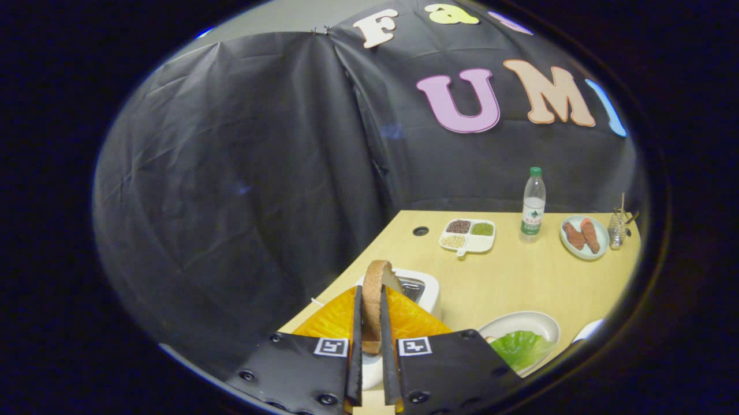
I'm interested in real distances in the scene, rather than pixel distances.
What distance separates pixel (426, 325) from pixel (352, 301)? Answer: 54 mm.
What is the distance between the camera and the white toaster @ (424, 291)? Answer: 214 mm.
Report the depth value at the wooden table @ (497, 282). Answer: 347 mm.
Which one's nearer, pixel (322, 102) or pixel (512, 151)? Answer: Pixel (512, 151).
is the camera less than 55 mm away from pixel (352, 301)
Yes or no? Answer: No.
